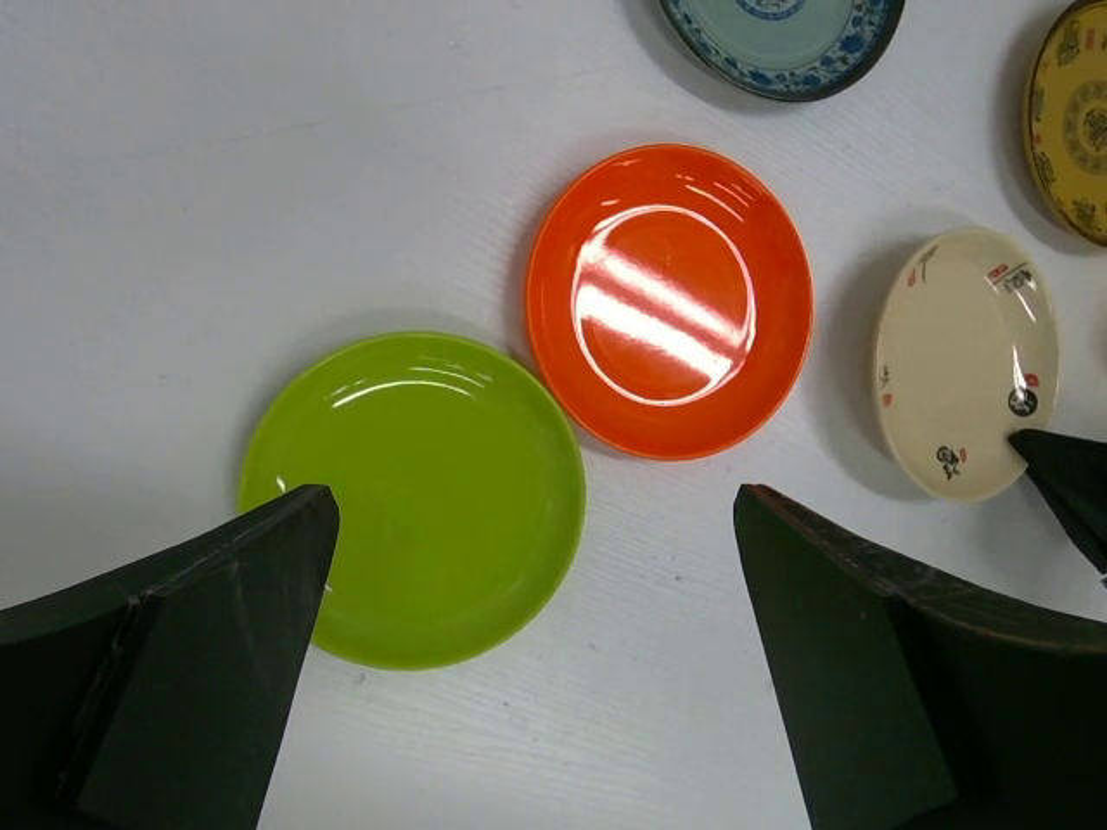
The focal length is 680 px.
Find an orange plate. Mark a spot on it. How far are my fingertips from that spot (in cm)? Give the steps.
Where the fingertips would meet: pixel (531, 498), depth ≈ 14.9 cm
Orange plate: pixel (670, 301), depth ≈ 33.7 cm
Ahead = object depth − fingertip depth = 33.7 − 14.9 = 18.8 cm
Right of the fingertips ≈ 6.2 cm
Down from the fingertips ≈ -7.7 cm
Straight-line distance = √(ahead² + right² + down²) = √(18.8² + 6.2² + (-7.7)²) = 21.2 cm
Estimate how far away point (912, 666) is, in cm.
7.7
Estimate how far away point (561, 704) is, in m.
0.339
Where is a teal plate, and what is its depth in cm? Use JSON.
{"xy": [786, 51], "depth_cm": 34.4}
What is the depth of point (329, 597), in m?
0.299
